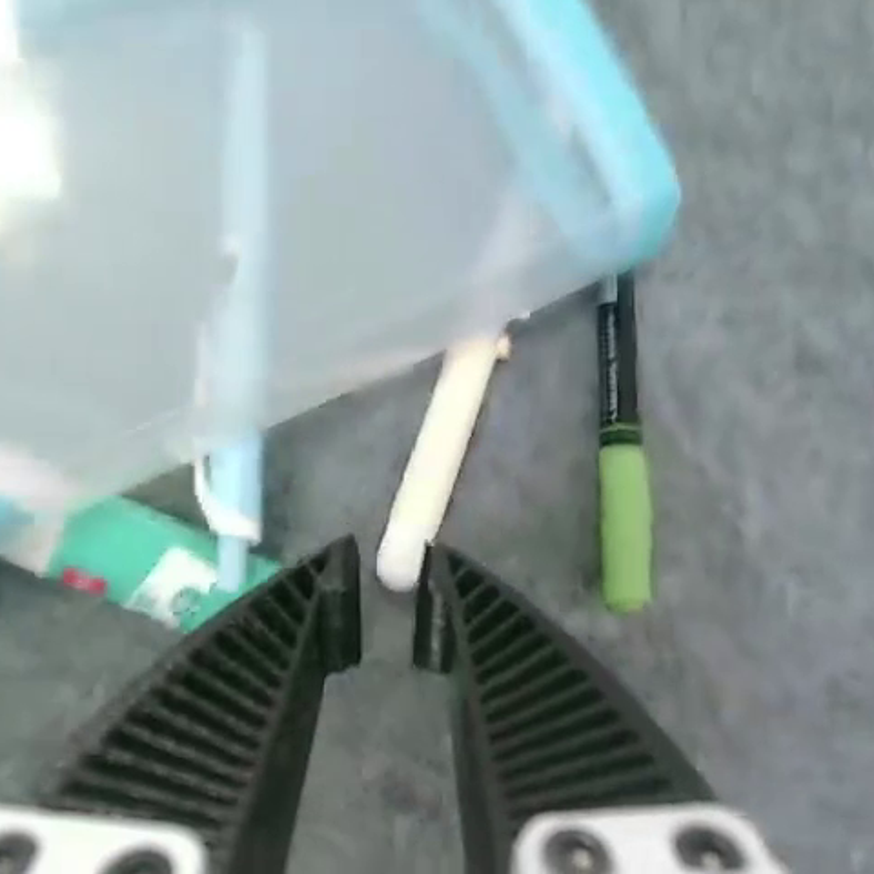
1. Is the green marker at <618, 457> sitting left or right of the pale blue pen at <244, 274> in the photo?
right
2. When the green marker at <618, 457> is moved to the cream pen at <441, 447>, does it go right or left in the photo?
left
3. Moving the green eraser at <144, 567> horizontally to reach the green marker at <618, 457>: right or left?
right
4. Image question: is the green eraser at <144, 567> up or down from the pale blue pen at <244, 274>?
down
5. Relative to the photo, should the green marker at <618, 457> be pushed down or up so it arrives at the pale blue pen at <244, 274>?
up
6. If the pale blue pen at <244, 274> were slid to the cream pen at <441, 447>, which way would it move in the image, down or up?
down
